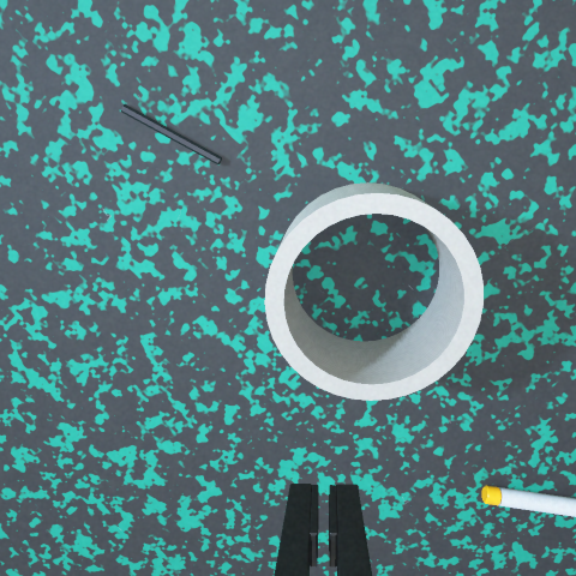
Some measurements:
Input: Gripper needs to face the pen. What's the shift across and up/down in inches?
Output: 5.1 inches to the right / 4.1 inches down.
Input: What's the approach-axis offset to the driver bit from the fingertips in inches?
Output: 4.9 inches.
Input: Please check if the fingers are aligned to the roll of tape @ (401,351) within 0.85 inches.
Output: No.
